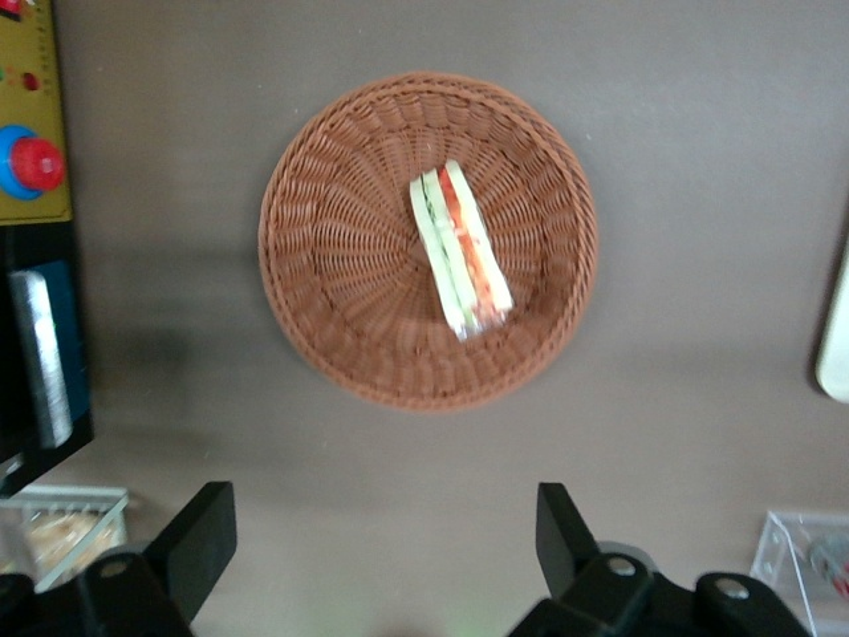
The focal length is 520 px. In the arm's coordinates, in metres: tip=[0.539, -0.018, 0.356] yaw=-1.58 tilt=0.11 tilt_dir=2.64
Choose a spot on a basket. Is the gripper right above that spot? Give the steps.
Basket: pixel (342, 262)
Spot straight below the gripper: (431, 286)
Offset right in the picture ~ -0.085 m
Offset up in the picture ~ 0.025 m
Picture right, in the arm's axes = (cos(yaw), sin(yaw)) = (cos(-1.58), sin(-1.58)) = (-0.009, -1.000)
Picture up, in the arm's axes = (-sin(yaw), cos(yaw)) = (1.000, -0.009)
Move = offset right * picture right + offset up * picture up = -0.085 * (-0.009, -1.000) + 0.025 * (1.000, -0.009) = (0.026, 0.085) m
New position = tip + move = (0.539, -0.018) + (0.026, 0.085) = (0.565, 0.067) m
Length of the move = sqrt(0.026**2 + 0.085**2) = 0.089 m
Lined up (within 0.02 m)? 0.089 >= 0.02, so no
